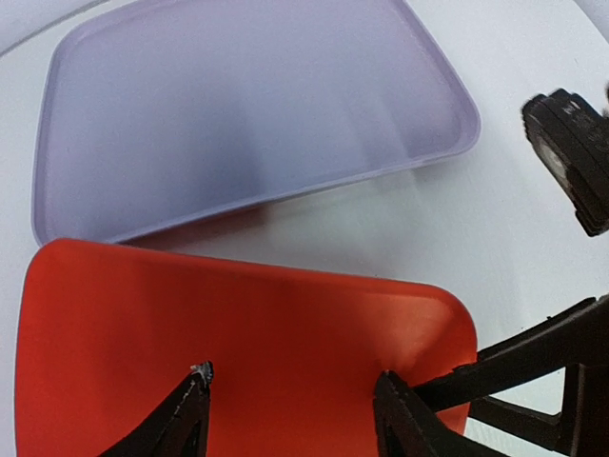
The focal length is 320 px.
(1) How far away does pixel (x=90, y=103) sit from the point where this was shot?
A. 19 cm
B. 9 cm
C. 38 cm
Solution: A.
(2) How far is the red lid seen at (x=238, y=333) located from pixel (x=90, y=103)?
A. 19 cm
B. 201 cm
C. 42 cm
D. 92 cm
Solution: A.
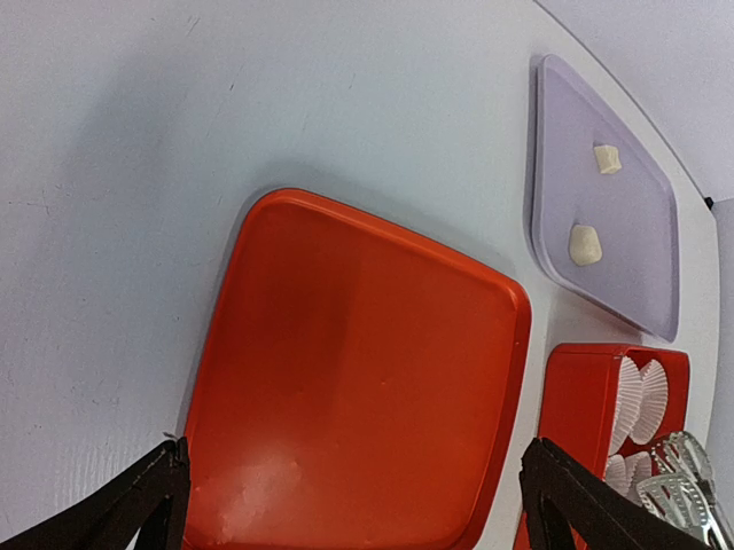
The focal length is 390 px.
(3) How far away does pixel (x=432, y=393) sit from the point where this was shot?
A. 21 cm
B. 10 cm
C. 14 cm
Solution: A.
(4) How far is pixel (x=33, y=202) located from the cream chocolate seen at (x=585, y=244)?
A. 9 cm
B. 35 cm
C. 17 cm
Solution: B.
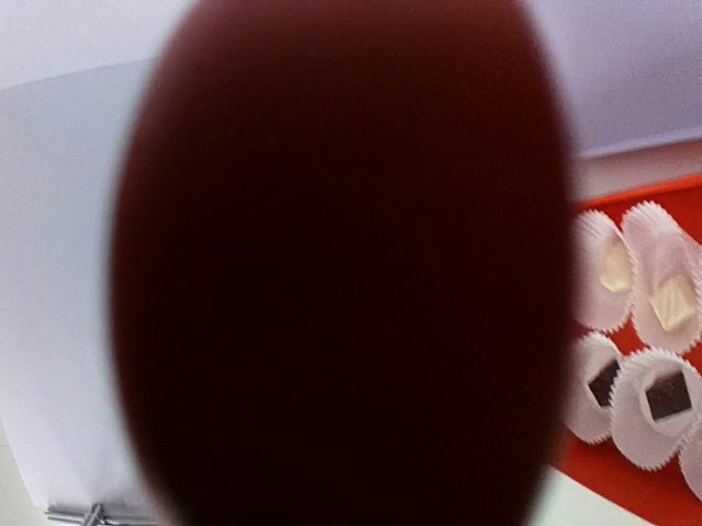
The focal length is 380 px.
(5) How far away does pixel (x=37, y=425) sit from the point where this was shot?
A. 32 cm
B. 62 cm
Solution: B.
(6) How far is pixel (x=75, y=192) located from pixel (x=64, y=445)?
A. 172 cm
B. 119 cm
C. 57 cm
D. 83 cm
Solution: C.
